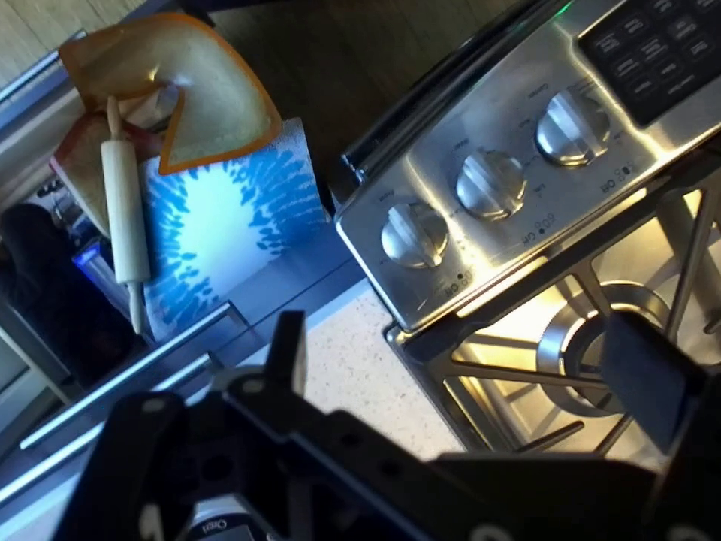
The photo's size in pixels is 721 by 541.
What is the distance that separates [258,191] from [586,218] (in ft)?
2.192

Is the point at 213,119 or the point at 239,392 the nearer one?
the point at 239,392

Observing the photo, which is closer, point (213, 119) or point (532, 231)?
point (532, 231)

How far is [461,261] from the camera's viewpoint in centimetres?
42.0

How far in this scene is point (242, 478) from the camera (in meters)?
0.116

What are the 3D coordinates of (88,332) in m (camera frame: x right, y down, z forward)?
(-0.536, 0.122, 1.074)

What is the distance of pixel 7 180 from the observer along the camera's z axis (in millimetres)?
1009

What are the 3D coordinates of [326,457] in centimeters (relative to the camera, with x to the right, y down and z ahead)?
(-0.5, 3.0, 8.8)

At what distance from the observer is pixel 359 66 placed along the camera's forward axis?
1.304 m

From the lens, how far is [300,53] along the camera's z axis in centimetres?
128.4

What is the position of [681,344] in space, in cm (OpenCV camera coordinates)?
(27.7, 6.4, 48.2)

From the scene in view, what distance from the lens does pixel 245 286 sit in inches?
37.14

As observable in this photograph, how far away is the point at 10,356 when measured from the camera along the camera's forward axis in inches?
45.37

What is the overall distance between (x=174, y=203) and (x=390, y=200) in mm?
683

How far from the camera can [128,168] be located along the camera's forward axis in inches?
39.43

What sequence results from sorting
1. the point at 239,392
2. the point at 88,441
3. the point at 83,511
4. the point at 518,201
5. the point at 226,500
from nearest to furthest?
the point at 83,511 → the point at 239,392 → the point at 518,201 → the point at 226,500 → the point at 88,441

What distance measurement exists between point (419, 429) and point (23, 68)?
1219 mm

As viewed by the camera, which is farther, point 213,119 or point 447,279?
point 213,119

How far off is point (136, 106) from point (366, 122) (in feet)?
1.747

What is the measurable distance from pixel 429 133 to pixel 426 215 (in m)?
0.066

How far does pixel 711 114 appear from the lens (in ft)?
1.353

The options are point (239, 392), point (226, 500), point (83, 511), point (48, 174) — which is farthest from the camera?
point (48, 174)

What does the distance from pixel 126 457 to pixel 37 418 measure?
3.571 ft
